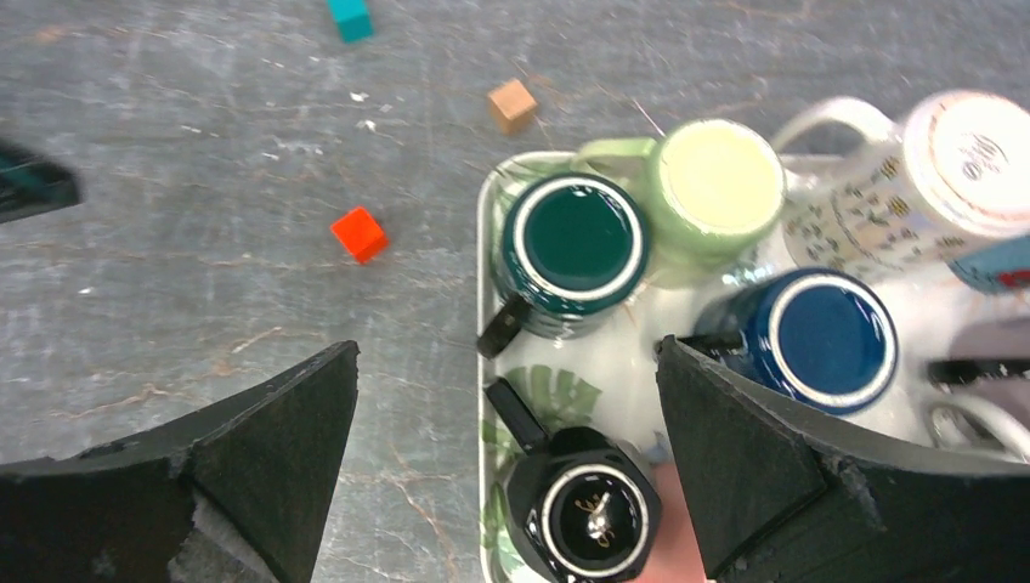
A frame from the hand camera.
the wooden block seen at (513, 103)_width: 3 centimetres
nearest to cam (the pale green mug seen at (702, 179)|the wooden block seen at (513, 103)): The pale green mug
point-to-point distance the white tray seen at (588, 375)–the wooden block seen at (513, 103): 20 centimetres
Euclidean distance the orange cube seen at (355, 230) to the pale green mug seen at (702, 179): 22 centimetres
